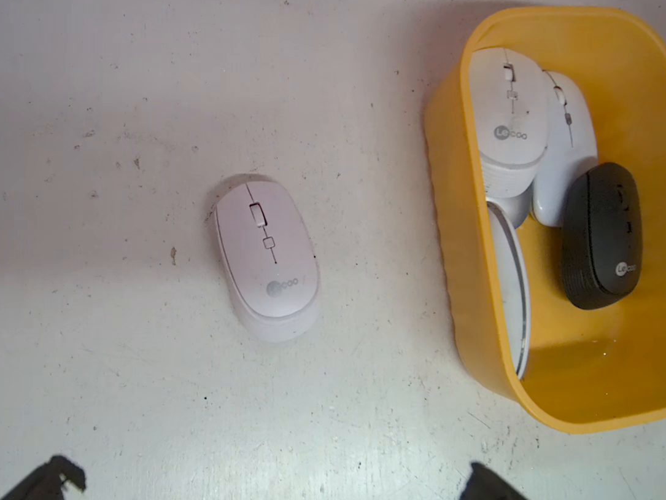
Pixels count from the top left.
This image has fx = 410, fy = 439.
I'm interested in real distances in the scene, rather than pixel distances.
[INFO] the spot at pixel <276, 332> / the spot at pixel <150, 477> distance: 11.6 cm.
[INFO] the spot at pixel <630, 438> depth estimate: 35.3 cm.
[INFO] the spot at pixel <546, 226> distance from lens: 35.0 cm.
